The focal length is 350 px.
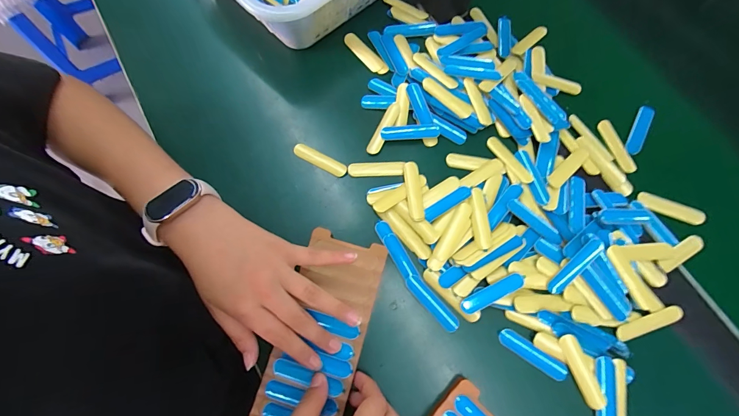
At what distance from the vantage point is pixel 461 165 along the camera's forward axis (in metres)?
0.366

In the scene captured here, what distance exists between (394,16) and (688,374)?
0.468 meters

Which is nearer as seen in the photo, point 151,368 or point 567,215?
point 151,368

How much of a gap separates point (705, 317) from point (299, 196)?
0.394m

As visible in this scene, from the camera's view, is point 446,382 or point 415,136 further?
point 415,136

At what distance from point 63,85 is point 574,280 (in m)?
0.489

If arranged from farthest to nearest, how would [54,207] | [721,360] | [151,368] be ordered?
1. [721,360]
2. [151,368]
3. [54,207]

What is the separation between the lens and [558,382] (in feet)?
0.993

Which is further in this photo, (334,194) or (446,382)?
(334,194)

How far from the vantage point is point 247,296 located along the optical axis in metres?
0.264

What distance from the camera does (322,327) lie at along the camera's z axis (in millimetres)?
296

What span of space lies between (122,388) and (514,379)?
314 millimetres

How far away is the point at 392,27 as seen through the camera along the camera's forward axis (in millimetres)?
416

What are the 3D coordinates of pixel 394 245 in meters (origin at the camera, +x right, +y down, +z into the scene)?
(0.025, 0.037, 0.341)

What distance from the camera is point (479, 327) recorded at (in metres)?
0.318

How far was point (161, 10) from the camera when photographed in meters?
0.468

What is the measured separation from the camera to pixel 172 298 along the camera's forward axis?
284 millimetres

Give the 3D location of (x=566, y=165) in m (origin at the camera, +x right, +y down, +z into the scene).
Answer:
(0.202, -0.044, 0.357)

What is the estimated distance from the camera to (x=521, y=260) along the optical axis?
32.7cm

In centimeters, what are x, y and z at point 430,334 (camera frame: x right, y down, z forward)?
(5.6, 11.6, 31.9)

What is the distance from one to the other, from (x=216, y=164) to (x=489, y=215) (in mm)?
295

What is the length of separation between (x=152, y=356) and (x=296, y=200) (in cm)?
17.8

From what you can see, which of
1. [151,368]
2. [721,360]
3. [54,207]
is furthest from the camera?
[721,360]
